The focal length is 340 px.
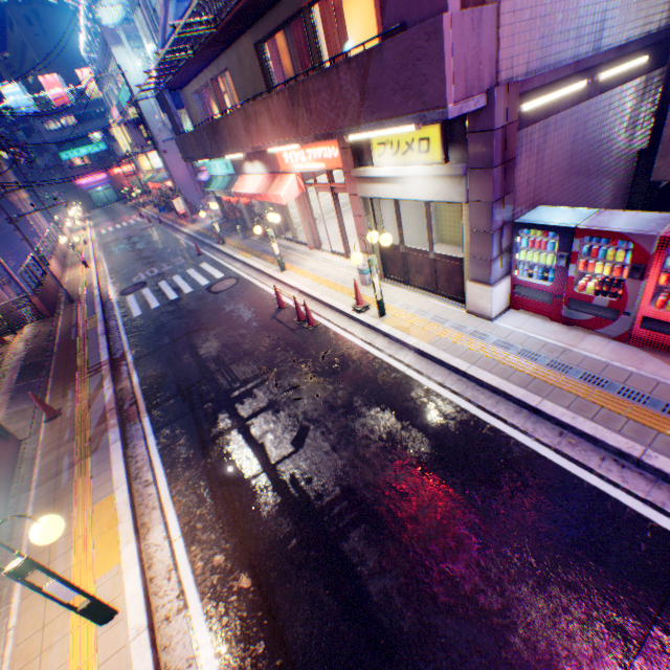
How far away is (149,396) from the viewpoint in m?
8.85

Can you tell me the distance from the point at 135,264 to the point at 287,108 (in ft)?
55.9

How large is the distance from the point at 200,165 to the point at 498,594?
25.4 metres

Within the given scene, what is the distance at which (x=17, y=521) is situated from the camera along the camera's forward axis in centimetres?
614

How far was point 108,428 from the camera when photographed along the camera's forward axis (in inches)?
307

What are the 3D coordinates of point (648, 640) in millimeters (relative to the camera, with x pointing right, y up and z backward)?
(3106, -3023, -3318)

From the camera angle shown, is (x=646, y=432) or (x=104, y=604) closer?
(x=104, y=604)

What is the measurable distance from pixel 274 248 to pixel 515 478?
35.0 ft

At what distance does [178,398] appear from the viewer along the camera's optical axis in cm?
846

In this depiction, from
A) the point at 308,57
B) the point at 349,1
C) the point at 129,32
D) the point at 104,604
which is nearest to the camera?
the point at 104,604

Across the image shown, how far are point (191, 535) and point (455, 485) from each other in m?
4.25

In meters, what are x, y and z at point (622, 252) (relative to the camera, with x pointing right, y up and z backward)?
(4.81, 1.38, -5.61)

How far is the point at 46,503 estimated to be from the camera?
6395 millimetres

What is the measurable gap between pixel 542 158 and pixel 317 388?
670cm

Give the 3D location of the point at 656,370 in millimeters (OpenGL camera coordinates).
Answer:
(5330, -581, -5547)

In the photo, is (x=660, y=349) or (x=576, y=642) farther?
(x=660, y=349)

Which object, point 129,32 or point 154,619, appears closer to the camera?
point 154,619

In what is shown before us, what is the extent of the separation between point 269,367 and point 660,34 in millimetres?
11859

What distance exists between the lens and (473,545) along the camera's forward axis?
4324mm

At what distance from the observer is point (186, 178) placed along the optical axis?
28594 mm

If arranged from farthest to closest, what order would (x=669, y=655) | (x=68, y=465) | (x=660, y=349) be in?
(x=68, y=465), (x=660, y=349), (x=669, y=655)

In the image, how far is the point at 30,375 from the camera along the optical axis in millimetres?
10773

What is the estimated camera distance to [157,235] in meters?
27.3
